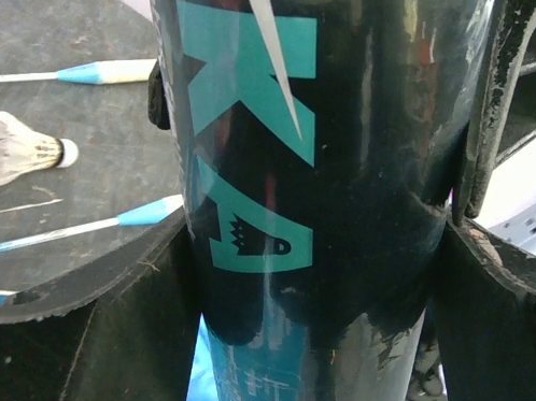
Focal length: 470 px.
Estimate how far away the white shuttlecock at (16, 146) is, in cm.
37.5
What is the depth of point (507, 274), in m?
0.085
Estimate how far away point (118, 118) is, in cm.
51.6
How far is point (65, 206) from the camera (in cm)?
40.9
